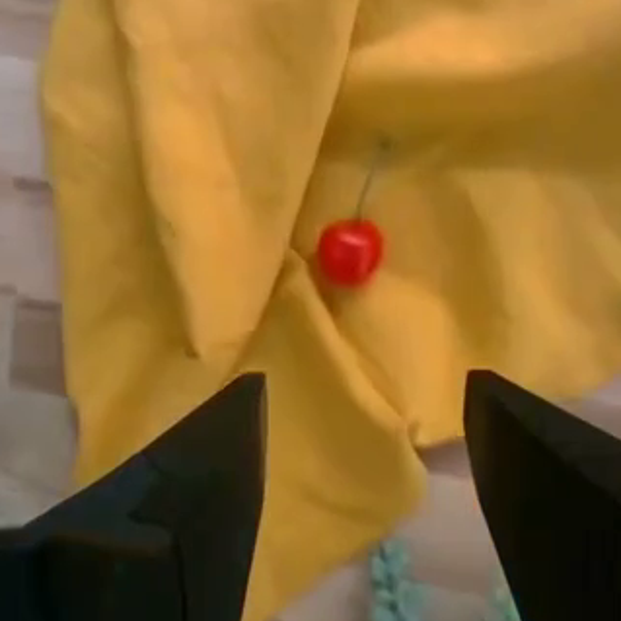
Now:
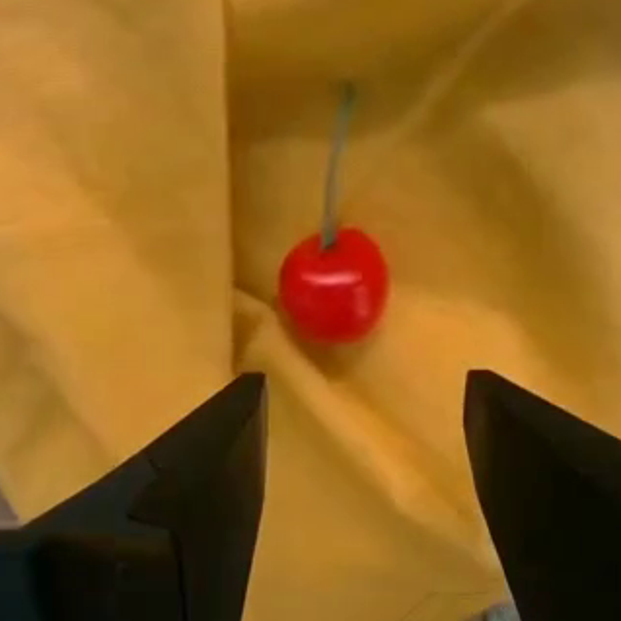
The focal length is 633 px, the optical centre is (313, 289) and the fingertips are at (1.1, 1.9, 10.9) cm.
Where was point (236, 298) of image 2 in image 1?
[287, 250]
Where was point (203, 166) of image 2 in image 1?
[301, 158]
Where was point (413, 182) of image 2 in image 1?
[408, 205]
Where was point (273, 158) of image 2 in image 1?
[330, 173]
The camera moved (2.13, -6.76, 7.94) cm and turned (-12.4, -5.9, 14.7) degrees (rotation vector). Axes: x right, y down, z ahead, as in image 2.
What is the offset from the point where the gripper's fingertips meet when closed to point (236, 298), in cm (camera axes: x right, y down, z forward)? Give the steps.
Same point in image 1: (287, 250)
Lens distortion: small
With the camera's turn undone = (287, 250) rotated by (12.4, 5.9, -14.7) degrees = (325, 110)
Parallax in y = 110 - 298 = -188 px
Pixels from centre = 110 - 289 = -179 px
Depth = (focal length · move down - pixels from centre · move ahead) / parallax = (633 · (-6.76) - (-179) · 7.94) / (-188) = (-4279.08 - (-1421.26)) / (-188) = -2857.82 / (-188) = 15.2 cm
Right of the camera = (x - centre x) · depth / focal length = (236 - 313) · 15.2 / 633 = -1.8 cm
Down from the camera = (y - centre y) · depth / focal length = (298 - 289) · 15.2 / 633 = 0.2 cm
From the fingertips = (right, down, depth) - fingertips = (-1.8, 0.2, 15.2) - (1.1, 1.9, 10.9) = (-2.9, -1.7, 4.3) cm
Would the fingertips close on that exact spot? no
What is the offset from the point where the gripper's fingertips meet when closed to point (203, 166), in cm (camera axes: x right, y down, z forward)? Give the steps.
Same point in image 1: (301, 158)
Lens distortion: small
With the camera's turn undone = (301, 158) rotated by (12.4, 5.9, -14.7) degrees = (314, 7)
Parallax in y = 7 - 166 = -159 px
Pixels from centre = 7 - 289 = -282 px
Depth = (focal length · move down - pixels from centre · move ahead) / parallax = (633 · (-6.76) - (-282) · 7.94) / (-159) = (-4279.08 - (-2239.08)) / (-159) = -2040 / (-159) = 12.8 cm
Right of the camera = (x - centre x) · depth / focal length = (203 - 313) · 12.8 / 633 = -2.2 cm
Down from the camera = (y - centre y) · depth / focal length = (166 - 289) · 12.8 / 633 = -2.5 cm
From the fingertips = (right, down, depth) - fingertips = (-2.2, -2.5, 12.8) - (1.1, 1.9, 10.9) = (-3.3, -4.4, 1.9) cm
Would the fingertips close on that exact spot? no
